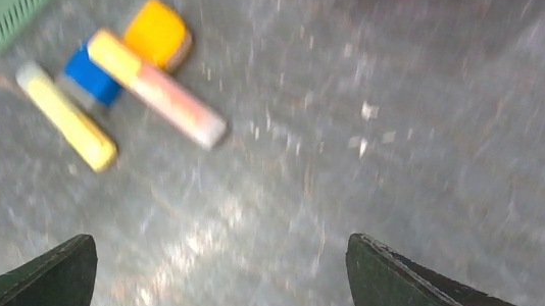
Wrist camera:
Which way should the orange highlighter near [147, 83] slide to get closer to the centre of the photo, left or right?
right

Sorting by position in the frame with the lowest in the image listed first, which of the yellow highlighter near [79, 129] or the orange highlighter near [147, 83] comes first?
the yellow highlighter

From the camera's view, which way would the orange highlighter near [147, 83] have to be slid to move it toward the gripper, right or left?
right

